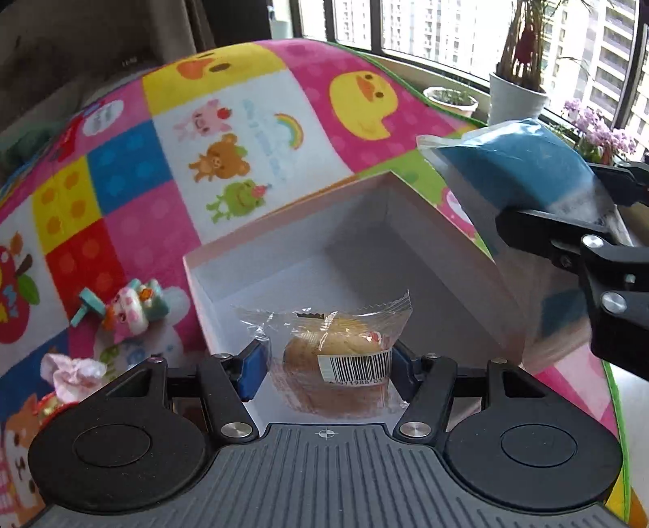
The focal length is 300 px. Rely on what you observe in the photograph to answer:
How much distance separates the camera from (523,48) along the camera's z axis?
2.838ft

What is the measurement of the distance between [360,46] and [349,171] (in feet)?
8.623

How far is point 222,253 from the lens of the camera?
0.227 meters

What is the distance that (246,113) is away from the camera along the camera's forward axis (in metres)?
0.337

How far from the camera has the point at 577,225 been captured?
77mm

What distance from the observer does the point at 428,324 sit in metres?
0.238

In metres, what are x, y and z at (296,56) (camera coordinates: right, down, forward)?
(-0.043, -0.314, 0.369)

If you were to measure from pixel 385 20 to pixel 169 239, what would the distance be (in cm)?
258.9

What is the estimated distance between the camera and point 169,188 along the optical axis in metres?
0.306

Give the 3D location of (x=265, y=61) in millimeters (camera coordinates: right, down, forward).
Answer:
(-85, -295, 356)

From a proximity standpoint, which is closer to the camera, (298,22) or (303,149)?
(303,149)

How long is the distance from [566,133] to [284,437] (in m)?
1.802

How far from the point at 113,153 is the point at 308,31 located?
11.117 feet

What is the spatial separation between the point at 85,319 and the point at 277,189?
0.897 feet

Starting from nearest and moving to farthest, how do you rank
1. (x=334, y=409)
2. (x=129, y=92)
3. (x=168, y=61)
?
(x=334, y=409)
(x=129, y=92)
(x=168, y=61)

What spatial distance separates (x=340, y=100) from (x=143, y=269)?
33.4 centimetres

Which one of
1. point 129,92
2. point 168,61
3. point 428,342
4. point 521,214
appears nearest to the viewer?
point 521,214

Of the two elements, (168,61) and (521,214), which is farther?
(168,61)

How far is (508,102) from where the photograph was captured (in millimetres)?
1049

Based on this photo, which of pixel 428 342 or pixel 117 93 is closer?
pixel 428 342

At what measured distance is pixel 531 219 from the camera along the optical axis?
94 millimetres

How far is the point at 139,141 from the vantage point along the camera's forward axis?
0.970 feet

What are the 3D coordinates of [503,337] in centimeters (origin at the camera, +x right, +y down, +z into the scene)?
(14.2, 5.5, 20.9)
